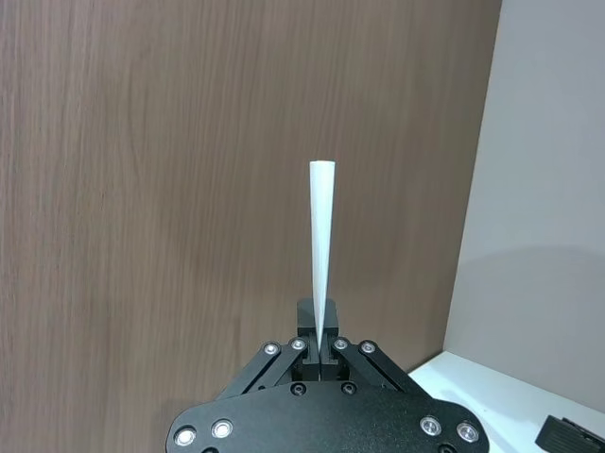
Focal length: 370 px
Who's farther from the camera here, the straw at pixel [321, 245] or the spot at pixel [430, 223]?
Seen from the camera, of the straw at pixel [321, 245] and the spot at pixel [430, 223] the further one is the spot at pixel [430, 223].
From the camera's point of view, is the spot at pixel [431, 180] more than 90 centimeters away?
No.
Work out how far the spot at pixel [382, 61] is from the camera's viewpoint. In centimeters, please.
The spot at pixel [382, 61] has a depth from the camera of 44 centimeters.
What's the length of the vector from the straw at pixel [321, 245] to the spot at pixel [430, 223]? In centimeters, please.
The distance from the straw at pixel [321, 245] to the spot at pixel [430, 223] is 51 centimeters.
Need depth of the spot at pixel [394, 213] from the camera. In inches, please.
The estimated depth of the spot at pixel [394, 213] from the camera is 21 inches.
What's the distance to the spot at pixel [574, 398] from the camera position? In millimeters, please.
The z-distance from the camera to the spot at pixel [574, 398] is 618 millimeters.
